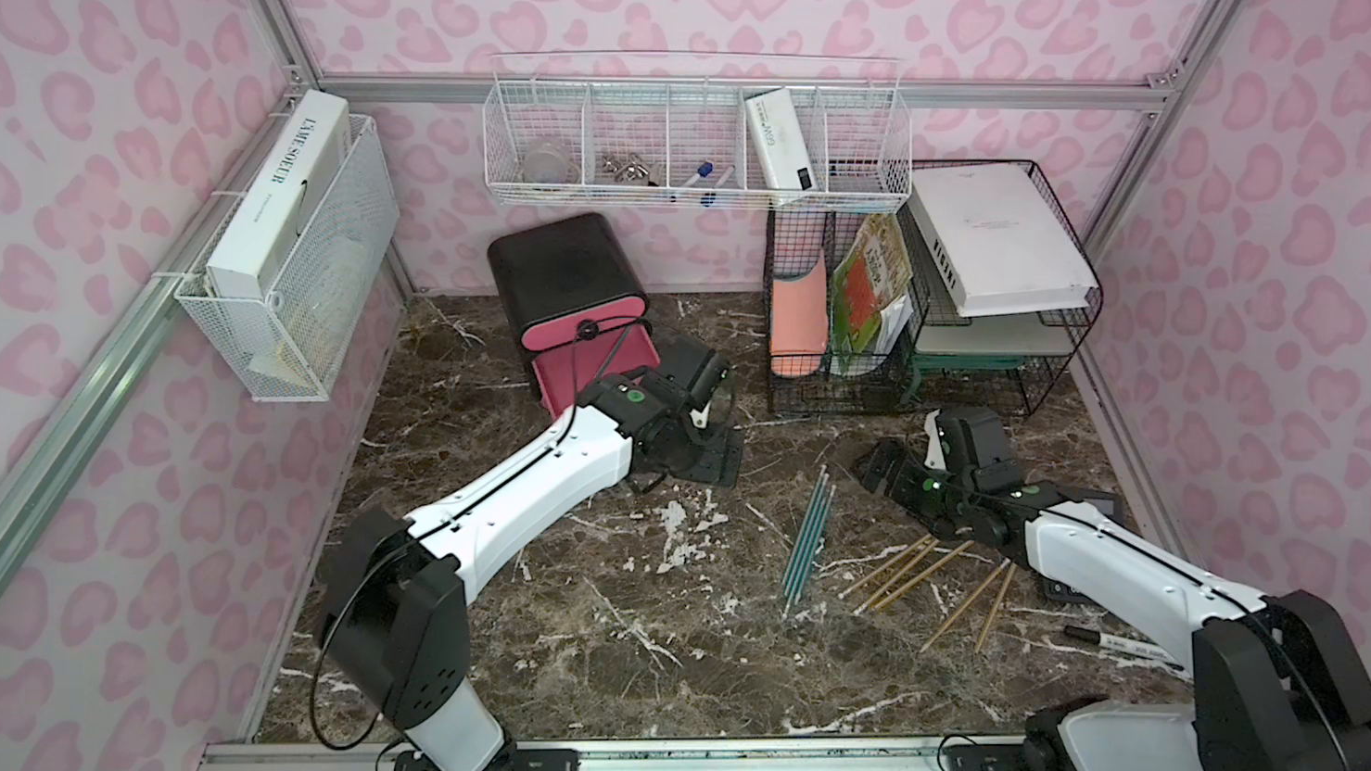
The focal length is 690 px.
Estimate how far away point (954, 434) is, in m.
0.717
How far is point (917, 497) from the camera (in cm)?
79.5
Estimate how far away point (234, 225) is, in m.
0.682
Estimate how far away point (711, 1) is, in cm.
90.5
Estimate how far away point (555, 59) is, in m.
0.961
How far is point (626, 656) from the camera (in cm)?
84.1
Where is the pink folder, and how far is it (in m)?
(799, 309), 1.196 m
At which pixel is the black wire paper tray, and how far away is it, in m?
(1041, 343), 0.923 m
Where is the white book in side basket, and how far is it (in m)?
(270, 223), 0.694 m
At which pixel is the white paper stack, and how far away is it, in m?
(1005, 248), 0.937 m
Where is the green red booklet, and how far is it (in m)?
(874, 285), 1.034 m
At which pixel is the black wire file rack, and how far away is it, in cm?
(847, 305), 111.0 cm
